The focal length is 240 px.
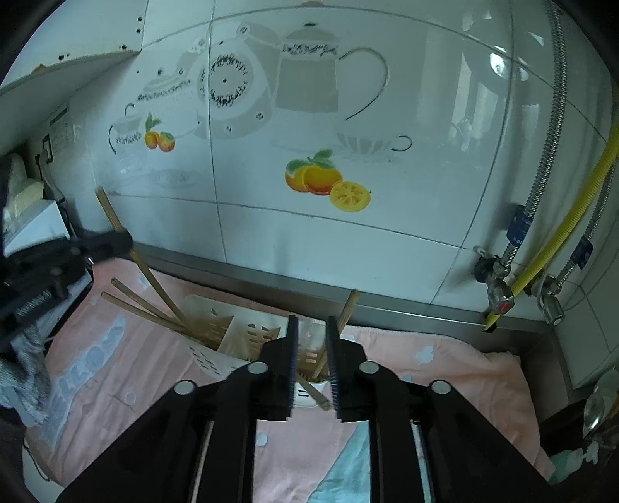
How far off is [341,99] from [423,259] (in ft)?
0.712

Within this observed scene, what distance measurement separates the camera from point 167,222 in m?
0.350

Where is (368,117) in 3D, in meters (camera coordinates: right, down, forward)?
(0.060, -0.145, 0.198)

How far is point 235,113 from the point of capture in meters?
0.221

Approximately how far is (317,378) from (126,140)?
443 mm

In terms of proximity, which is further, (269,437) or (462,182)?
(269,437)

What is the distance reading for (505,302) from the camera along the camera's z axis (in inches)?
8.17

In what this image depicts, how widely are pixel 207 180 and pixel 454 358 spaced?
1.541 ft

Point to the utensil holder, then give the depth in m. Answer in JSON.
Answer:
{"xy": [232, 333], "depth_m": 0.274}

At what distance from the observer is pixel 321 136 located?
0.223 m

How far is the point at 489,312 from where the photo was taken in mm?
312

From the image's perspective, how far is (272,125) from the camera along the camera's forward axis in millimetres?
225

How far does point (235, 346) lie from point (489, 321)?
39.3 cm

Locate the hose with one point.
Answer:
(556,117)

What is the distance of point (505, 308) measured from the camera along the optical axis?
0.211m

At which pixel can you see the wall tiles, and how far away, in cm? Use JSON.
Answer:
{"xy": [348, 240], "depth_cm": 29.7}

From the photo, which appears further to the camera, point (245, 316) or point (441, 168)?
point (245, 316)

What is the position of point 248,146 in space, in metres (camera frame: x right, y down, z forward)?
(-0.069, -0.135, 0.245)

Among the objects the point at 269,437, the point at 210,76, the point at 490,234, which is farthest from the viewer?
the point at 269,437

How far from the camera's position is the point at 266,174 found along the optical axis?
0.264m
